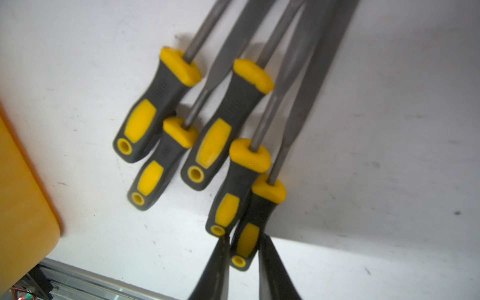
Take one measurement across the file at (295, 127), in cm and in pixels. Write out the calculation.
Physical size ≈ 10.6 cm
Opposite edges: (235, 268), (337, 30)
Size in pixels = sqrt((337 - 235)^2 + (268 - 30)^2) = 259 px
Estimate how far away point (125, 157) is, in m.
0.082
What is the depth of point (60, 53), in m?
0.081
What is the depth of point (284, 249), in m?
0.099
